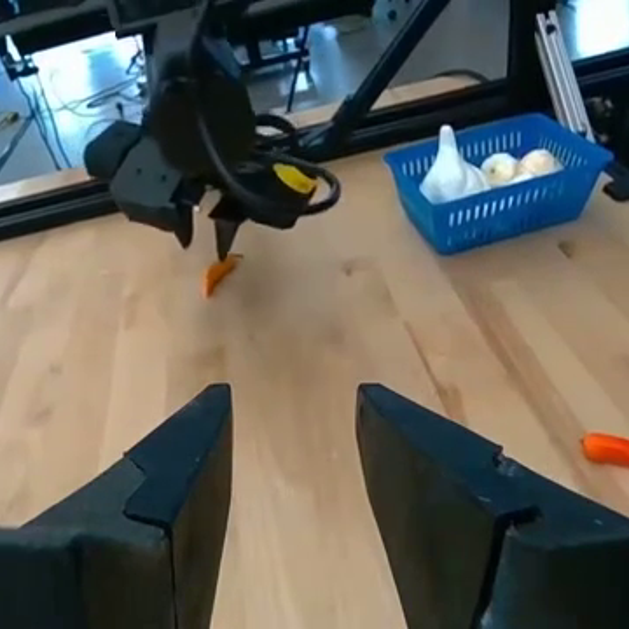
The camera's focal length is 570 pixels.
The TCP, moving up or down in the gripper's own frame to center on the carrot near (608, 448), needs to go 11.3 centimetres down.
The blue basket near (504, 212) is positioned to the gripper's right.
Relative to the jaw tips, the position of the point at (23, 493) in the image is lower.
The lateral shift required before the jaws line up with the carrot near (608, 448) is 18.5 centimetres right.
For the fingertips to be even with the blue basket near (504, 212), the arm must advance 36.2 centimetres.
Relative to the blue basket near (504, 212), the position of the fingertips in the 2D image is lower.
